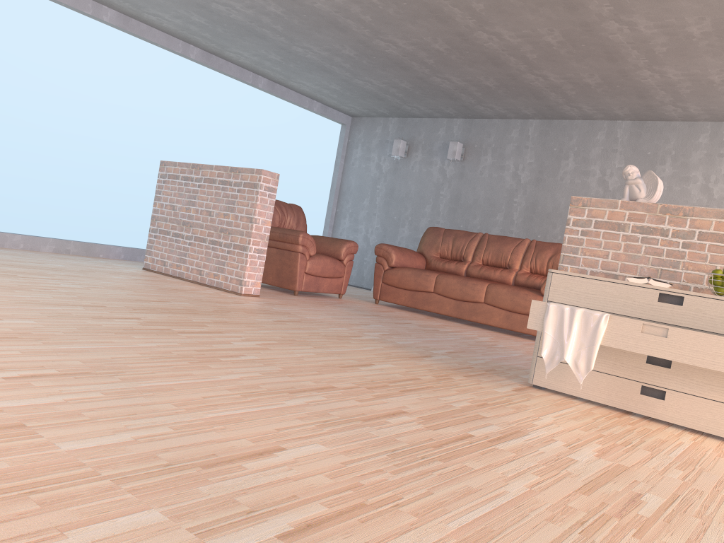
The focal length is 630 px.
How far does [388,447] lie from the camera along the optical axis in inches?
70.4

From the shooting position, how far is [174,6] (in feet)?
19.0

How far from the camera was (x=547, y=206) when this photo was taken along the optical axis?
7.45m

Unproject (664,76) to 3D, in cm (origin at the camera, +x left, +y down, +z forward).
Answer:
(-261, -169, 541)

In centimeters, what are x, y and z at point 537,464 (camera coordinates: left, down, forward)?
(-53, 58, 187)

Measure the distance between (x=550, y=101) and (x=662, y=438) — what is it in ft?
16.3

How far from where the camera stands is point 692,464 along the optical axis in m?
2.20

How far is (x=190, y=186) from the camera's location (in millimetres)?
5679

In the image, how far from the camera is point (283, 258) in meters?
6.07

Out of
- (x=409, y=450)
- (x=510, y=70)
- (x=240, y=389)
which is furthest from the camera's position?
(x=510, y=70)

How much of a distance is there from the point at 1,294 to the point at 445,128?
627cm

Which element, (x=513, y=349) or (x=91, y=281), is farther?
(x=513, y=349)

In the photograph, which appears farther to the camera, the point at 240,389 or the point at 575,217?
the point at 575,217

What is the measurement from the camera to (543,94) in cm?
655

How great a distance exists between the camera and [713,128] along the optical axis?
6468mm

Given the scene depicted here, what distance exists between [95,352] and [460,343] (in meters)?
2.78

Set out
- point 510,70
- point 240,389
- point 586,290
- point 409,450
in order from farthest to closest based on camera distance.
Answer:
1. point 510,70
2. point 586,290
3. point 240,389
4. point 409,450

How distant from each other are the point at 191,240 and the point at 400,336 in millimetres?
2314

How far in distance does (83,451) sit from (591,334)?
2193mm

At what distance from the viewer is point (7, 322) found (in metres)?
2.59

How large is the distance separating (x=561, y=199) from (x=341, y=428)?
241 inches

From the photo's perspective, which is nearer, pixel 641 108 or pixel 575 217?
pixel 575 217

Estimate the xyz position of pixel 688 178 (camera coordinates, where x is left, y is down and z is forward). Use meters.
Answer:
(-3.42, -0.98, 6.58)
